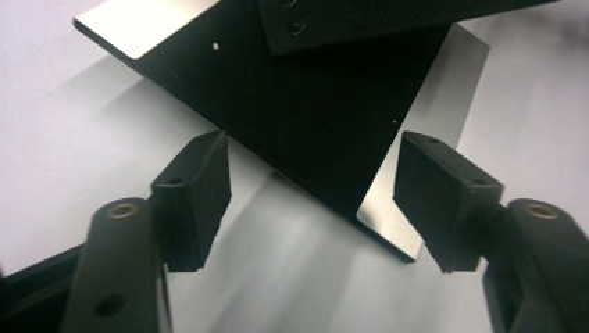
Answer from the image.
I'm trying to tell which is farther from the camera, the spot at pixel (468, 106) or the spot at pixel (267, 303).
The spot at pixel (468, 106).
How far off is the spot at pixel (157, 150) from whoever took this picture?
Approximately 0.126 metres.
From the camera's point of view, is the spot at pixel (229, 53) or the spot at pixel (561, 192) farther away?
The spot at pixel (561, 192).
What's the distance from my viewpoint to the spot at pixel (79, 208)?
Approximately 0.110 metres.
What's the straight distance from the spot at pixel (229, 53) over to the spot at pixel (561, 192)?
Approximately 0.168 metres.
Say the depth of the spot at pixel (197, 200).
Approximately 0.066 metres.
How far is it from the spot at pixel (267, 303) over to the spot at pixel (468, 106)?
Approximately 0.148 metres.
